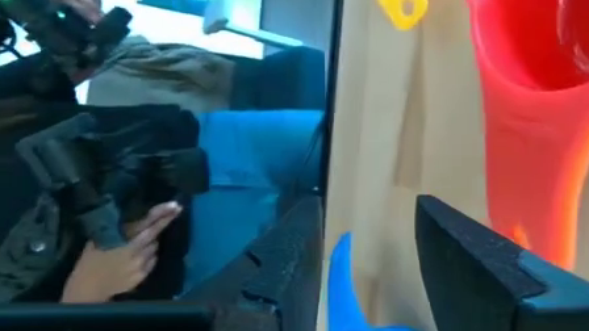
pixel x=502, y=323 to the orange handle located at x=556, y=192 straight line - 8.8 cm.
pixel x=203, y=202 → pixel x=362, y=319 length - 56.7 cm.
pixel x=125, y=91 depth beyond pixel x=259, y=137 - 64.3 cm.
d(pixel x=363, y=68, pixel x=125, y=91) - 126.3 cm.
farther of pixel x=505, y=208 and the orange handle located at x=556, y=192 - Pixel x=505, y=208.
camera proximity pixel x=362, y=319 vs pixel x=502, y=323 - Pixel x=502, y=323.
